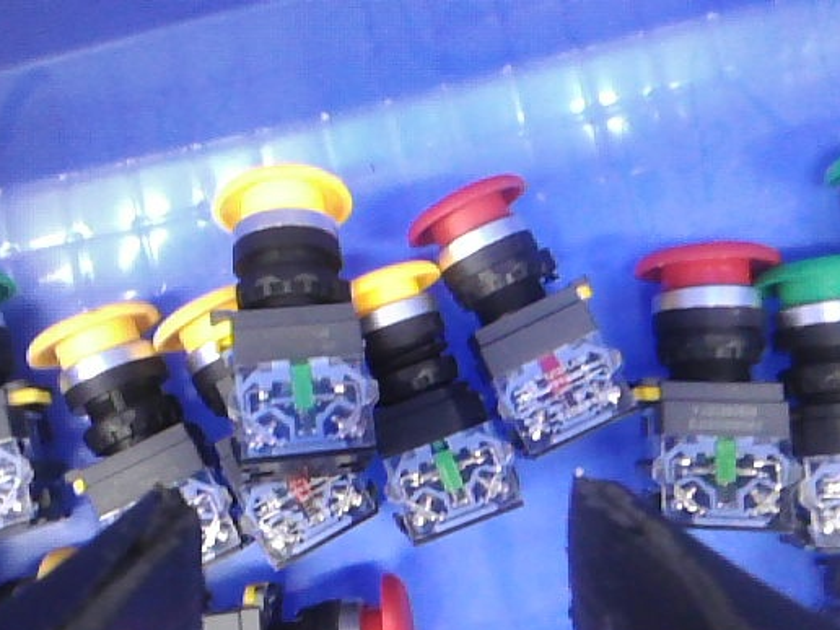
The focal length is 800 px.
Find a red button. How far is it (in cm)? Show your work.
Pixel: (712, 261)
Opposite edges: (706, 242), (709, 283)
Apparent size = √((709 − 706)² + (283 − 242)²) = 41 px
True size ≈ 1.1 cm
Distance from the camera = focal length × true size / apparent size = 800 × 1.1 / 41 = 21.5 cm
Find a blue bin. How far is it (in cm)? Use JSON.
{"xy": [51, 145], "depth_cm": 26.5}
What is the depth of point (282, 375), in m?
0.192
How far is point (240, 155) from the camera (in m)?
0.263
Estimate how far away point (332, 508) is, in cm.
21.6
